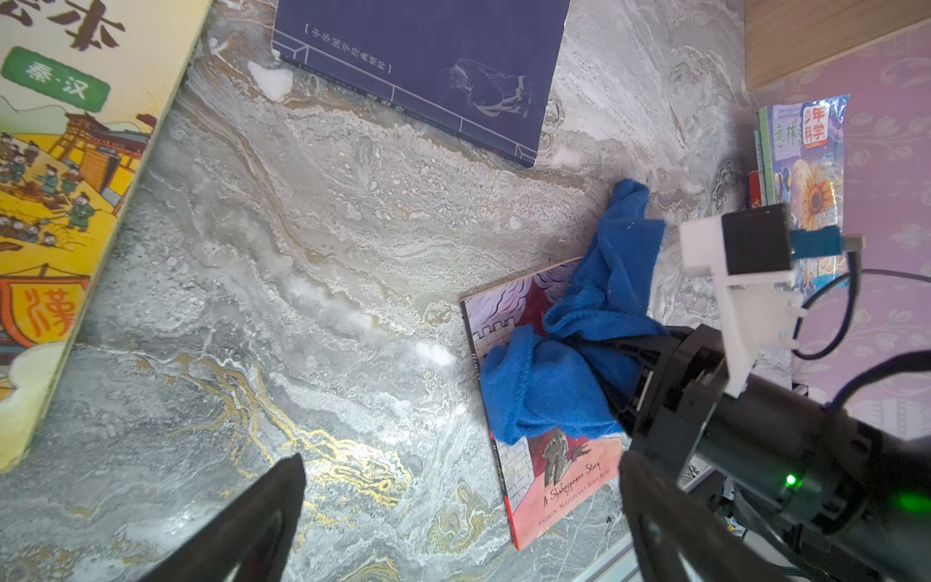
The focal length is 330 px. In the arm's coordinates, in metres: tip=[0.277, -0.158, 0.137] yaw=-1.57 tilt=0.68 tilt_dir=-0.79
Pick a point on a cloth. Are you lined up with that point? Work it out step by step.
Cloth: pixel (541, 391)
Where the gripper would land if lowered vertically: (362, 371)
Offset right in the picture ≈ 0.112 m
Offset up in the picture ≈ -0.020 m
Picture right, in the arm's axes = (cos(yaw), sin(yaw)) = (cos(-1.57), sin(-1.57)) = (0.001, -1.000)
Picture up, in the arm's axes = (-sin(yaw), cos(yaw)) = (1.000, 0.001)
Move = offset right × picture right + offset up × picture up = 0.112 × (0.001, -1.000) + (-0.020) × (1.000, 0.001) = (-0.020, -0.112) m
New position = tip + move = (0.277, -0.158) + (-0.020, -0.112) = (0.257, -0.270) m
Distance to move = √((-0.020)² + (-0.112)²) = 0.114 m
Lined up (within 0.02 m)? 0.114 ≥ 0.02, so no
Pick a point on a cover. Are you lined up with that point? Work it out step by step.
Cover: pixel (554, 467)
Where the gripper would land if lowered vertically: (362, 371)
Offset right in the picture ≈ 0.164 m
Offset up in the picture ≈ -0.101 m
Picture right, in the arm's axes = (cos(yaw), sin(yaw)) = (cos(-1.57), sin(-1.57)) = (0.001, -1.000)
Picture up, in the arm's axes = (-sin(yaw), cos(yaw)) = (1.000, 0.001)
Move = offset right × picture right + offset up × picture up = 0.164 × (0.001, -1.000) + (-0.101) × (1.000, 0.001) = (-0.101, -0.164) m
New position = tip + move = (0.277, -0.158) + (-0.101, -0.164) = (0.176, -0.322) m
Distance to move = √((-0.101)² + (-0.164)²) = 0.193 m
Lined up (within 0.02 m)? 0.193 ≥ 0.02, so no
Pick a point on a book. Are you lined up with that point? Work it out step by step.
Book: pixel (457, 63)
Where the gripper would land if lowered vertically: (362, 371)
Offset right in the picture ≈ 0.063 m
Offset up in the picture ≈ 0.192 m
Picture right, in the arm's axes = (cos(yaw), sin(yaw)) = (cos(-1.57), sin(-1.57)) = (0.001, -1.000)
Picture up, in the arm's axes = (-sin(yaw), cos(yaw)) = (1.000, 0.001)
Move = offset right × picture right + offset up × picture up = 0.063 × (0.001, -1.000) + 0.192 × (1.000, 0.001) = (0.192, -0.063) m
New position = tip + move = (0.277, -0.158) + (0.192, -0.063) = (0.469, -0.221) m
Distance to move = √(0.192² + (-0.063)²) = 0.202 m
Lined up (within 0.02 m)? 0.202 ≥ 0.02, so no
